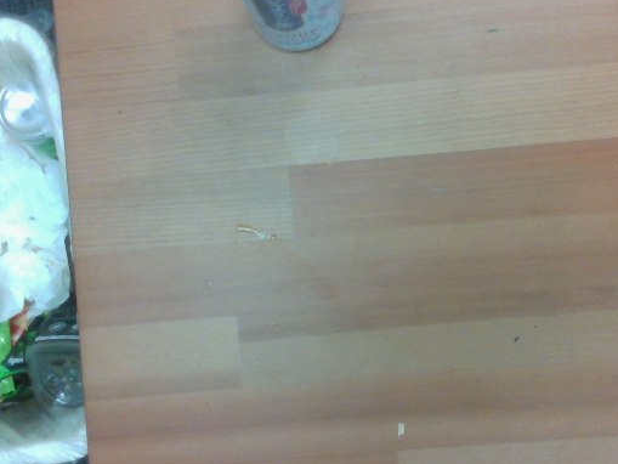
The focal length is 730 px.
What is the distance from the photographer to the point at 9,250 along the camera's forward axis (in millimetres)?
646

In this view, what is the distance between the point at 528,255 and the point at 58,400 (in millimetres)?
474

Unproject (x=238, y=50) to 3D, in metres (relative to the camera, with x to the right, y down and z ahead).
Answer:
(-0.043, -0.110, 0.449)

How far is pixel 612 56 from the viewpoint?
1.416ft

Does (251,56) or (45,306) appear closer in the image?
(251,56)

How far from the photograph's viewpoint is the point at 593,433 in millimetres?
426

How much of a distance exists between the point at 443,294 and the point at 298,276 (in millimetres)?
88

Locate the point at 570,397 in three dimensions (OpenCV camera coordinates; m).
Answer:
(0.152, 0.096, 0.426)

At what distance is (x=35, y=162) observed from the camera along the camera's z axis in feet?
2.091

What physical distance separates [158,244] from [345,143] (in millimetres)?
128

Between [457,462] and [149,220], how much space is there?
231 millimetres

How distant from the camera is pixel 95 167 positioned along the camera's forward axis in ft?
1.483

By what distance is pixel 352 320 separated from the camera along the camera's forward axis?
0.439 meters

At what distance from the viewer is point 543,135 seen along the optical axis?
17.15 inches

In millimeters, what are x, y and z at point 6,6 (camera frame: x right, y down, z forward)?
(-380, -284, 949)

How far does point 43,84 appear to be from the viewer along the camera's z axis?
1.764 feet

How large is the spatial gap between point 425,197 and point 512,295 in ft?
0.255

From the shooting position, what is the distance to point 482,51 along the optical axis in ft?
1.441

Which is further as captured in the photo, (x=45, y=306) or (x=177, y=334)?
(x=45, y=306)

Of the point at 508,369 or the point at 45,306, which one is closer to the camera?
the point at 508,369

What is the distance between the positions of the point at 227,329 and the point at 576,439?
21.3cm
